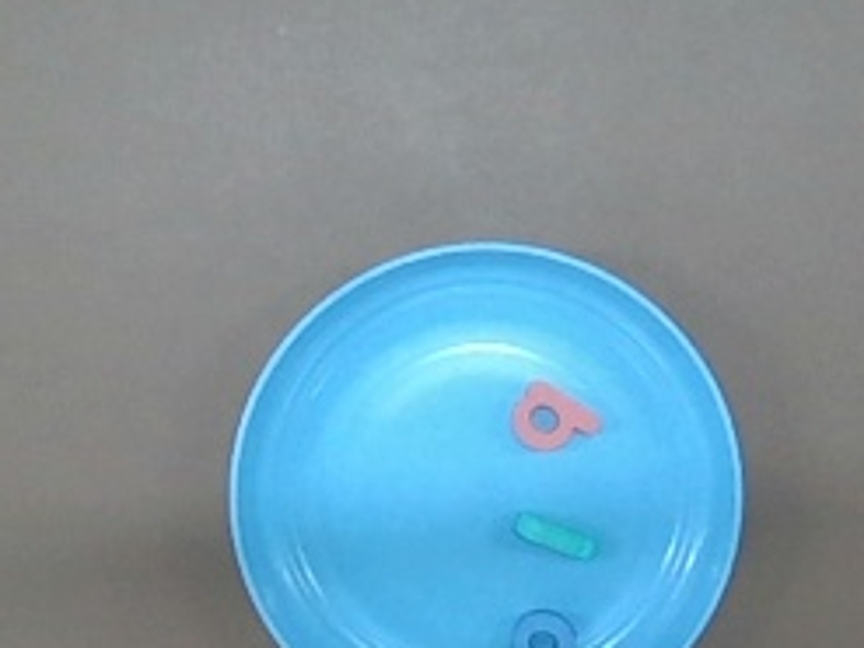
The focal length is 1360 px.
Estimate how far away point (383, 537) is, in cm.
54.8
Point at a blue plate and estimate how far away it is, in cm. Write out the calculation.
Pixel: (487, 492)
Endpoints: (232, 495), (739, 495)
Apparent size = 739 − 232 = 507 px
Actual size ≈ 19.7 cm
Distance from the camera = focal length × actual size ÷ apparent size = 1360 × 19.7 ÷ 507 = 52.8 cm
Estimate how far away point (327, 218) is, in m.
0.537
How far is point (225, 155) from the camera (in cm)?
53.5
